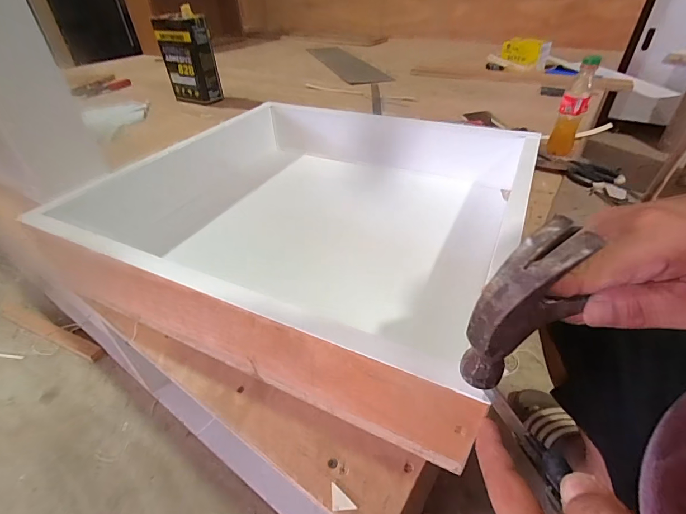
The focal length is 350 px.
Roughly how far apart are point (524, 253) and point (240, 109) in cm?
113.9

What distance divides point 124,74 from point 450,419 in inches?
73.71

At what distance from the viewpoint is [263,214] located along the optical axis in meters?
0.59

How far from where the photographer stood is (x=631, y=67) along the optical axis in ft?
4.99

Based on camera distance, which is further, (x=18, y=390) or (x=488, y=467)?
(x=18, y=390)

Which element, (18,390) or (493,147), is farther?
(18,390)

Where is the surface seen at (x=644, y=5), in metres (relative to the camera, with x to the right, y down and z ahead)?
(1.253, -1.043, 1.464)

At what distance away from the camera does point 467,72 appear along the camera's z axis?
128.1cm

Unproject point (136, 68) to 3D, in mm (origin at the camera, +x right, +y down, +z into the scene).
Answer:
(-925, -842, 1576)

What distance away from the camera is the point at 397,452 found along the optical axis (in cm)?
31.6

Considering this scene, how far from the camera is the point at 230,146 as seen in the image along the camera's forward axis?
64.0cm

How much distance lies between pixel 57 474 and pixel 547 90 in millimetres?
1557

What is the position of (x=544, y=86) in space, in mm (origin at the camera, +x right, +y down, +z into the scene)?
(646, -548, 1131)

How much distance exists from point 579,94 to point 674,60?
0.87 meters

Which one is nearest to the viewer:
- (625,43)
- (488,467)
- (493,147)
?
(488,467)

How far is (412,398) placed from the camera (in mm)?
260

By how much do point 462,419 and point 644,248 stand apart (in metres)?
0.16

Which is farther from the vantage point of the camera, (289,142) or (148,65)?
(148,65)

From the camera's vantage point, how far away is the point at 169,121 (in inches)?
41.55

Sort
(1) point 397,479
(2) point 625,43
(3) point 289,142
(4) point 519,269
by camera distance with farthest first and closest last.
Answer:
(2) point 625,43 > (3) point 289,142 > (1) point 397,479 > (4) point 519,269

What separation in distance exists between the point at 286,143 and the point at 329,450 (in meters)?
0.61

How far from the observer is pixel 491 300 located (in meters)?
0.18

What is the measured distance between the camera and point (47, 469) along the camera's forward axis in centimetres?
66.3
